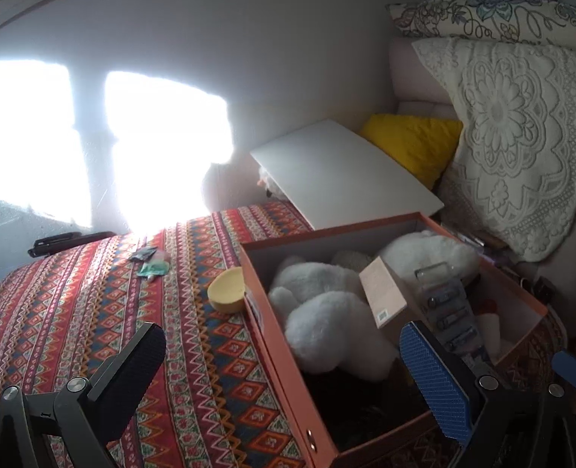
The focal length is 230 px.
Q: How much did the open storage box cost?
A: Can't tell from the photo.
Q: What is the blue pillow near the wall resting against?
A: The pillow there is yellow, not blue.
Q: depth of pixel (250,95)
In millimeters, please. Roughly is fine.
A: I'd say 587 mm.
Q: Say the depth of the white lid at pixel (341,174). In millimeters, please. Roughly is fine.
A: It's about 529 mm away.
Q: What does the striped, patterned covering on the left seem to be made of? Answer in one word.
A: Fabric
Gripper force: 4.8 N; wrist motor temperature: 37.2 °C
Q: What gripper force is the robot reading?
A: The gripper force reading is 4.8 N.
